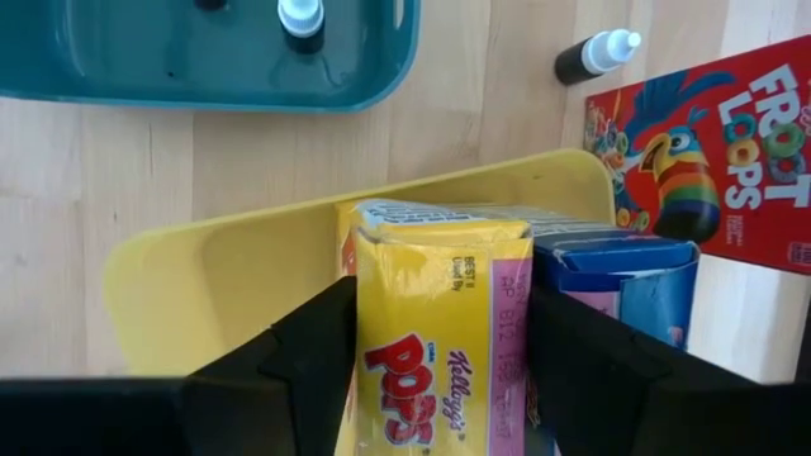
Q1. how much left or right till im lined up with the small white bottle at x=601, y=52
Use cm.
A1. Right: 7.8 centimetres.

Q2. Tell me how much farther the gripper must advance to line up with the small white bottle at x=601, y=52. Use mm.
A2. 105 millimetres.

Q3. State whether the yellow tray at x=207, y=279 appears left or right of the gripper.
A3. Left.

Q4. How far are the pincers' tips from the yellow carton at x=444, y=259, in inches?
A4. 1.2 inches.

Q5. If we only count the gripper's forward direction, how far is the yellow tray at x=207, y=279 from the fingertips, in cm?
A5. 8.4 centimetres.

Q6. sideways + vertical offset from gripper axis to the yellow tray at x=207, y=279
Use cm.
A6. Left: 10.7 centimetres / down: 3.9 centimetres.

